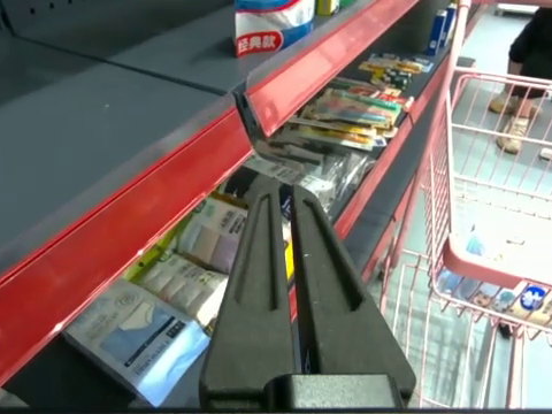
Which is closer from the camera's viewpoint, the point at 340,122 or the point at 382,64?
the point at 340,122

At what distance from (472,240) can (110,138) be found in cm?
42.2

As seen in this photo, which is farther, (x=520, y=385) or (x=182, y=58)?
(x=520, y=385)

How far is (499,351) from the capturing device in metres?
1.064

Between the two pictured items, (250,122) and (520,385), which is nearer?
(250,122)

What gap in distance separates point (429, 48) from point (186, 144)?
1.311 m

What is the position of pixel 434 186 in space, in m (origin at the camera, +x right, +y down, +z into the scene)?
(0.260, -0.033, 0.637)

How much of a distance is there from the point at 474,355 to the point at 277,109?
3.391ft

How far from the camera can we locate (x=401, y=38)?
4.595ft

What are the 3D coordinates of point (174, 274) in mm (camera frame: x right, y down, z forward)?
(-162, 108, 598)

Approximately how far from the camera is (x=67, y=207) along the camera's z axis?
18.5 centimetres

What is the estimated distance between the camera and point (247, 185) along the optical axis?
26.97 inches

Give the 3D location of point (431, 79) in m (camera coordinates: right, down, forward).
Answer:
(0.478, -0.390, 1.192)

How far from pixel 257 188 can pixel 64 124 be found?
0.449m

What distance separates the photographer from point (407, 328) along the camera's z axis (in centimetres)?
108.5

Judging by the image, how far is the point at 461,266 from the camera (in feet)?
1.408

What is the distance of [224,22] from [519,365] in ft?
3.194

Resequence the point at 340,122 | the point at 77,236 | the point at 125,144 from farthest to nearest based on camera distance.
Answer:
the point at 340,122
the point at 125,144
the point at 77,236

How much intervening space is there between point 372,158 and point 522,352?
56.4cm

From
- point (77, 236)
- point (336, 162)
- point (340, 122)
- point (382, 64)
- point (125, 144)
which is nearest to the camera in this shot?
point (77, 236)

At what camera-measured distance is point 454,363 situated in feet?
3.390

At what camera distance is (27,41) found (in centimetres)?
37.8

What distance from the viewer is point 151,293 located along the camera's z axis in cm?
57.4
